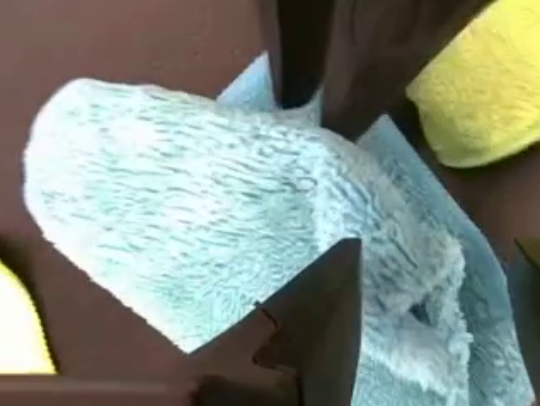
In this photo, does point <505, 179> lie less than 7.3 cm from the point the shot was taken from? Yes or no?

no

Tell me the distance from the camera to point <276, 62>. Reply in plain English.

From the lens, point <276, 62> is about 14.6 cm away.

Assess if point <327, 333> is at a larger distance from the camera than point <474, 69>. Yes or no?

no

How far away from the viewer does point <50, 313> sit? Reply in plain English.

From where the picture was taken, point <50, 313> is about 22.3 cm away.

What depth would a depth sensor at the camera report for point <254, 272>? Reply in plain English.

The distance between the camera and point <254, 272> comes out to 16.2 cm.

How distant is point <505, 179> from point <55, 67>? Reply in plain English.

The straight-line distance between point <55, 67> and point <505, 179> is 17.5 cm.

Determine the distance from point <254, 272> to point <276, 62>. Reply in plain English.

The distance of point <254, 272> from point <276, 62> is about 5.9 cm.

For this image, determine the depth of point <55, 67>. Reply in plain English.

The distance between the camera and point <55, 67> comes out to 22.9 cm.

